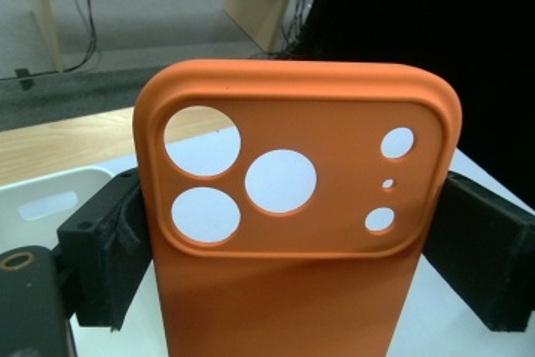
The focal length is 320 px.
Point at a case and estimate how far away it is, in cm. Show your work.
Pixel: (293, 223)
Edge pixels: (146, 208), (434, 208)
Size in pixels = 434 - 146 = 288 px
Physical size: about 7.4 cm
Distance from the camera = focal length * physical size / size in pixels = 320 * 7.4 / 288 = 8.2 cm
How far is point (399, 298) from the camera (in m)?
0.095
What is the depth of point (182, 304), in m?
0.095
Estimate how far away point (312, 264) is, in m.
0.089
